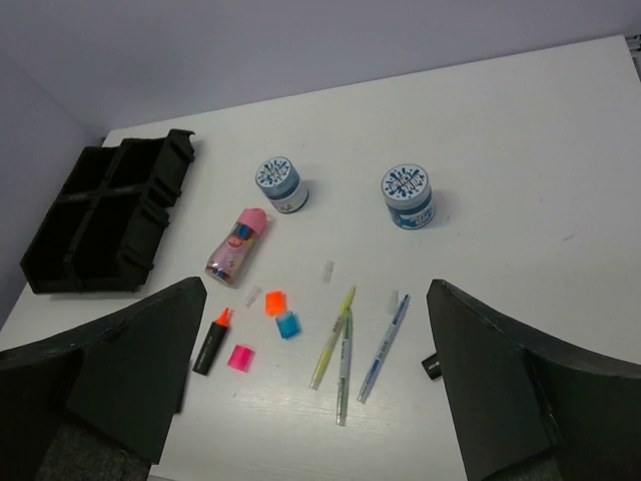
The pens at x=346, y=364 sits 49 cm from the camera.
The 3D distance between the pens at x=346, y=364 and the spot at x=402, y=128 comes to 40 cm.
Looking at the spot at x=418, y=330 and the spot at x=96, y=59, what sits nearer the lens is the spot at x=418, y=330.
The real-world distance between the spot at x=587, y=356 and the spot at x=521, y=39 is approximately 72 cm.
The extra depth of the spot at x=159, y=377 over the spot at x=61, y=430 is 4 cm.
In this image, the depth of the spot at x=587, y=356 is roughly 8 cm.
